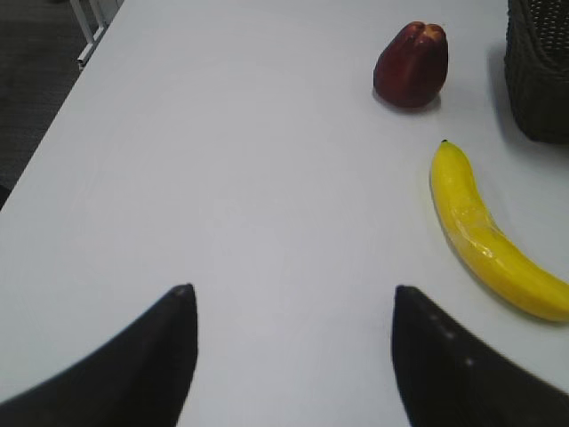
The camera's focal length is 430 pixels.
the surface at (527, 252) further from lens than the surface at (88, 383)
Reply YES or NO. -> YES
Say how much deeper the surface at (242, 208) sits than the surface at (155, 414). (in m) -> About 0.35 m
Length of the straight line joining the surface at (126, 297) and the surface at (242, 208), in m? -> About 0.13 m
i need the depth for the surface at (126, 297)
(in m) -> About 0.38 m
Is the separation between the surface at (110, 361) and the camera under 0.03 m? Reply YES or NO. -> NO
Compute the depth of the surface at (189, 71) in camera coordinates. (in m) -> About 0.57 m
